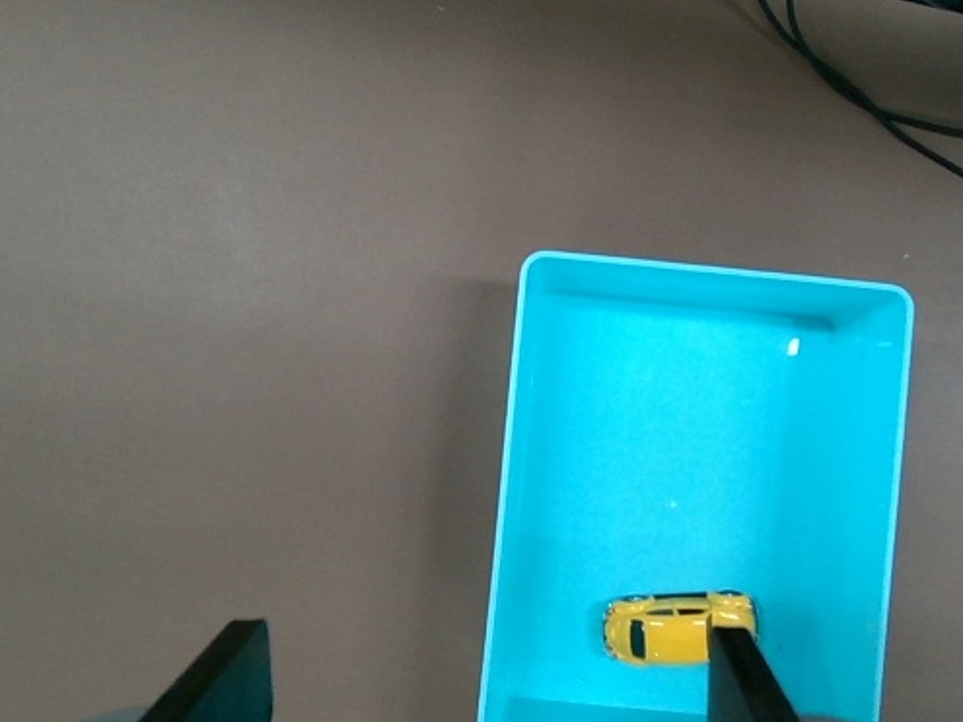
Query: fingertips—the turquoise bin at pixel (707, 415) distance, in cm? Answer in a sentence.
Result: From the fingertips, the distance to the turquoise bin at pixel (707, 415) comes to 41.3 centimeters.
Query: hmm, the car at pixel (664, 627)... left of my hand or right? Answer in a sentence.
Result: Aligning the TCP with the car at pixel (664, 627) requires a shift to the right.
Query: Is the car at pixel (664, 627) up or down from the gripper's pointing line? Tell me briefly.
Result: You'd move down.
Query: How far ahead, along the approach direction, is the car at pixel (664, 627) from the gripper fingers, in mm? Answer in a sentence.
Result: In the gripper's forward direction, the gap from the tips to the car at pixel (664, 627) measures 333 millimeters.
